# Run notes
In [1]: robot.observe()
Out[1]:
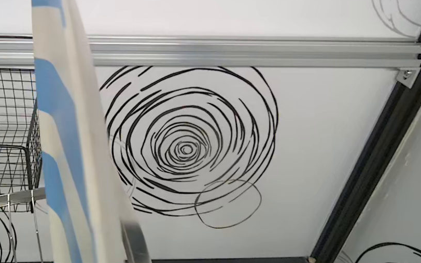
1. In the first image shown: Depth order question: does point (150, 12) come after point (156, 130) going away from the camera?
No.
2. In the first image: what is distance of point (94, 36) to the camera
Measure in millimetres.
430
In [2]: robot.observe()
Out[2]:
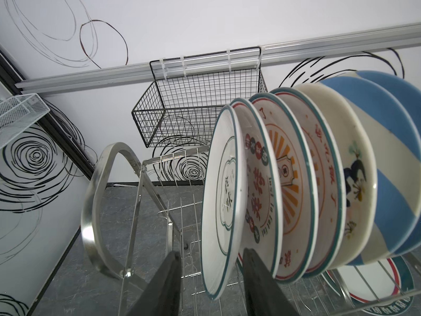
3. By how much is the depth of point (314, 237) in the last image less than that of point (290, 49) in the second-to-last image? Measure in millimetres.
377
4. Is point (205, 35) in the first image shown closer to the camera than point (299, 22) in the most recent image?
No.
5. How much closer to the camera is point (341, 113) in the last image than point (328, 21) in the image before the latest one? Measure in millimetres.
377
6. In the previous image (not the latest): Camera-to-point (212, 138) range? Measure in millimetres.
591
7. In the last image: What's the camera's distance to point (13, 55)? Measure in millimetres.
486
